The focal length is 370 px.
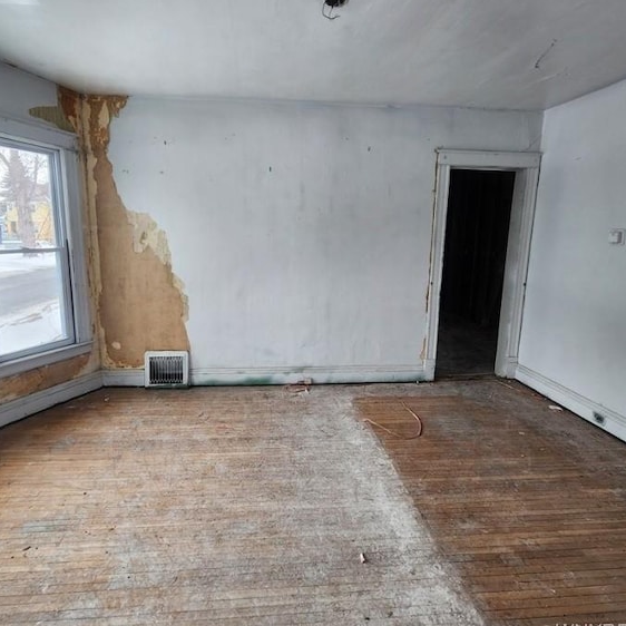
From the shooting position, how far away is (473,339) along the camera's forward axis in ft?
18.1

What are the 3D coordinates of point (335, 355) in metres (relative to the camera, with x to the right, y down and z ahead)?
(0.22, 0.43, 3.80)

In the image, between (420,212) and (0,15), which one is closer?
(0,15)

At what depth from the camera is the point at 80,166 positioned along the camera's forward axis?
310cm

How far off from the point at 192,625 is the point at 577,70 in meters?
3.88

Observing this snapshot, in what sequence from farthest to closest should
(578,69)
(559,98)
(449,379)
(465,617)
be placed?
(449,379), (559,98), (578,69), (465,617)

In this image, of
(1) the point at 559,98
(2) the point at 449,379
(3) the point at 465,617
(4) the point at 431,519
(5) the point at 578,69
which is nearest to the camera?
(3) the point at 465,617

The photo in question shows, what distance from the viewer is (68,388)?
323cm

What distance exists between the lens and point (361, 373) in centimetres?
386

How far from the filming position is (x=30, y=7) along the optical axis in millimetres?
1774

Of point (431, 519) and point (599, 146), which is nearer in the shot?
point (431, 519)

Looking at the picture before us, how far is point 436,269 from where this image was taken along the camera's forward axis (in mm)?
3736

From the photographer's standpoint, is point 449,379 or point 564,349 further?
point 449,379

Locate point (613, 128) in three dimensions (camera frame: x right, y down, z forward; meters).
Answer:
(2.29, -1.42, 2.88)

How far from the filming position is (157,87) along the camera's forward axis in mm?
2881

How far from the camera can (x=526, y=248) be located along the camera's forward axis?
379 centimetres

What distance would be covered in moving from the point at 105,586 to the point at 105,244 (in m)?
2.69

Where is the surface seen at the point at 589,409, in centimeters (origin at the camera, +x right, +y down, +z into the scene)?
(226, 78, 318)

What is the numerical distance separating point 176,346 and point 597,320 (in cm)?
365

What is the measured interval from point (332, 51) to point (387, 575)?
288 centimetres

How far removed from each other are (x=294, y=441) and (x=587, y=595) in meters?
1.72

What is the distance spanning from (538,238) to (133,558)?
4066 mm

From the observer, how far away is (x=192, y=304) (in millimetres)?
3513
